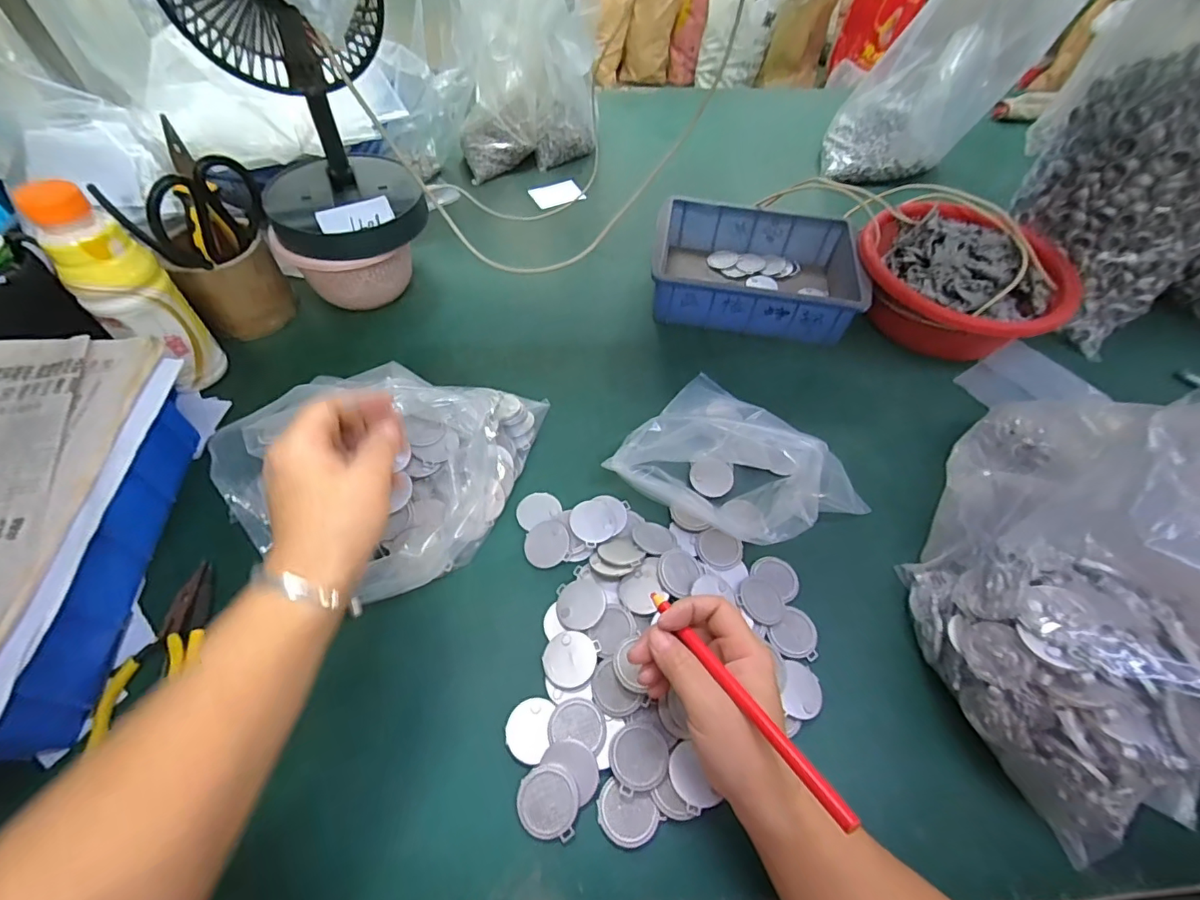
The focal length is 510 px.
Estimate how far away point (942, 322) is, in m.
0.540
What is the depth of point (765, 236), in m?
0.598
